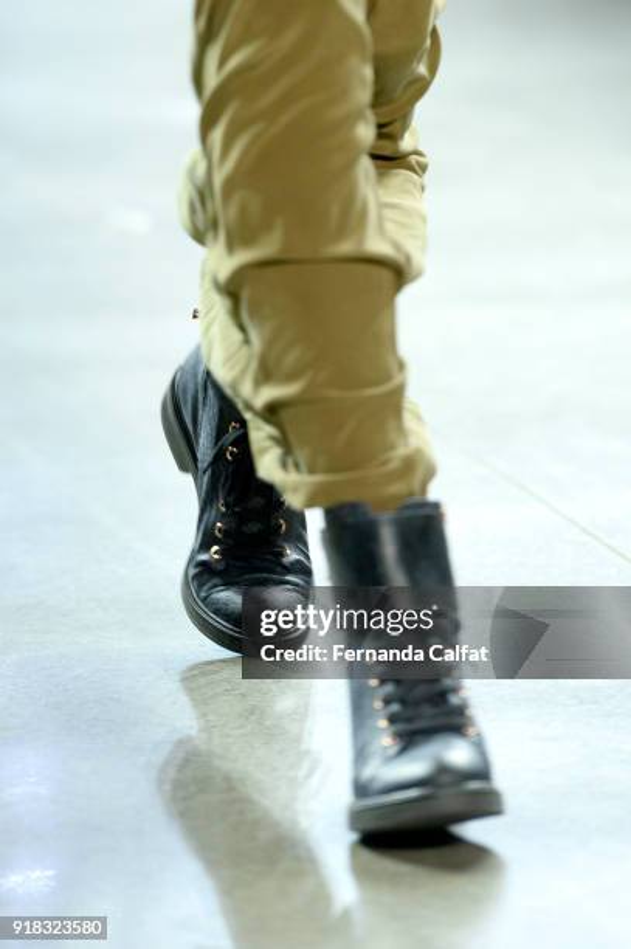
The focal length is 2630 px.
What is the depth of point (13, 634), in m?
2.167
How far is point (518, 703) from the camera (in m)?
2.029
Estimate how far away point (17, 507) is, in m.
2.488
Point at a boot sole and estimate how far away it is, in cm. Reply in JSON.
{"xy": [191, 469], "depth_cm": 228.0}
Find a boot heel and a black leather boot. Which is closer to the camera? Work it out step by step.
Boot heel: pixel (175, 433), depth ≈ 229.6 cm
Black leather boot: pixel (408, 714), depth ≈ 183.3 cm
Comparison: 183.3 < 229.6
Closer: black leather boot
